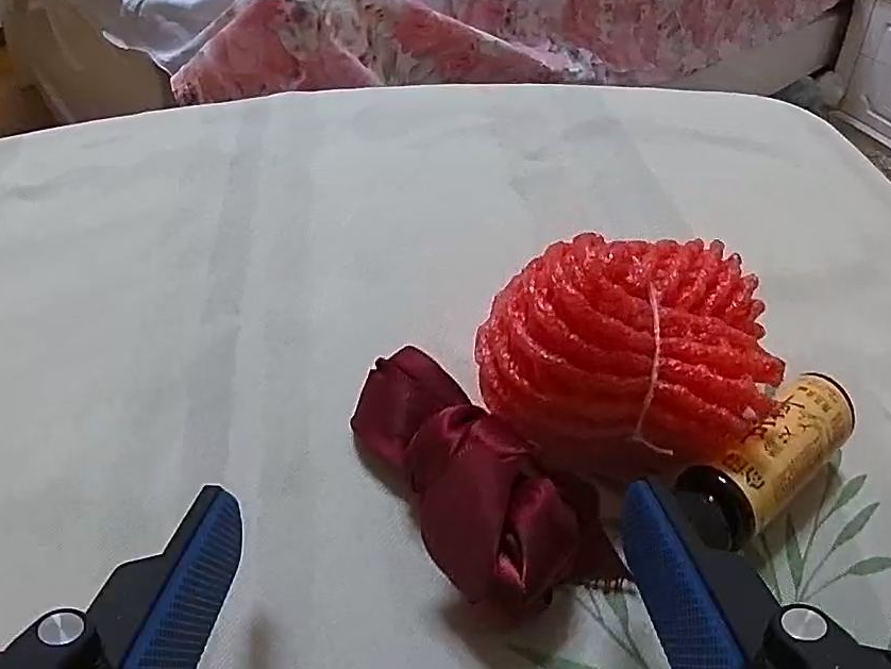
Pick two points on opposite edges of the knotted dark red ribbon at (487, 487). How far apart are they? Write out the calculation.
Real size ≈ 3.0 cm
Opposite edges: (432, 556), (525, 440)
Apparent size = √((525 - 432)² + (556 - 440)²) = 149 px
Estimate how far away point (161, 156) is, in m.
0.251
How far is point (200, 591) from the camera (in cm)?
9.3
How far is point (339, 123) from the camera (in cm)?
27.0
